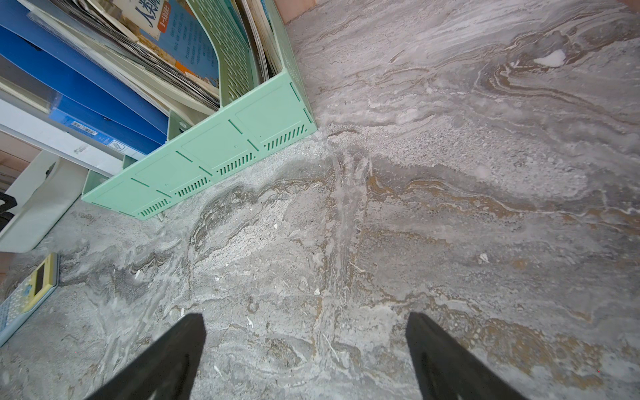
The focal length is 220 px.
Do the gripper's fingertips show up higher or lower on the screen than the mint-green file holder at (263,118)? Lower
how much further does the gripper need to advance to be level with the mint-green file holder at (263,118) 8.4 inches
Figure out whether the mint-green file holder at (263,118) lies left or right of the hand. Left
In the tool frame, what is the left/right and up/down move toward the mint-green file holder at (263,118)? 2.1 inches to the left, then 1.8 inches up
